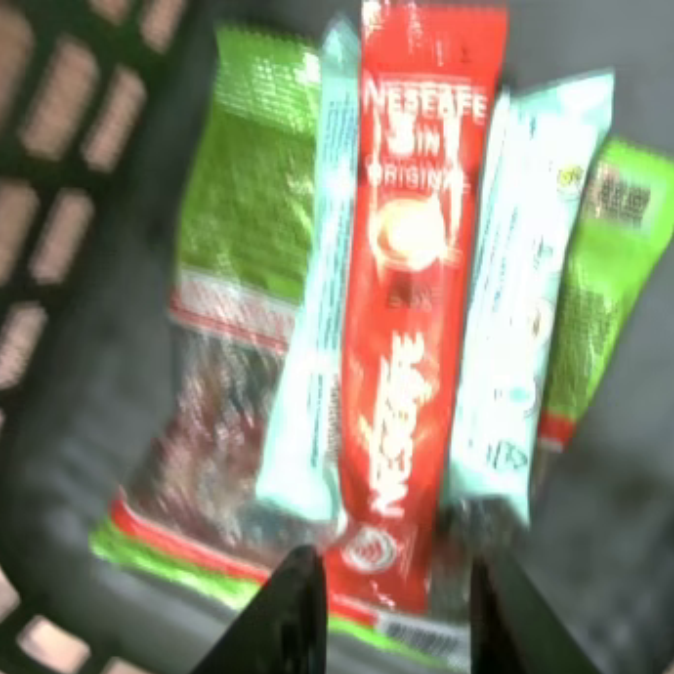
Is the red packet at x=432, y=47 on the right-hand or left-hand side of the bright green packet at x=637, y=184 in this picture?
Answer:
Left
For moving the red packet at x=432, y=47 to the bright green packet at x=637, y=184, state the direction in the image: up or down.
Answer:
Down
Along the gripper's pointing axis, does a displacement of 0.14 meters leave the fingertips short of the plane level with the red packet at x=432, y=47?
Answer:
No
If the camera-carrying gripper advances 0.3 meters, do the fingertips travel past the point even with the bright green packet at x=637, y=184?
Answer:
Yes
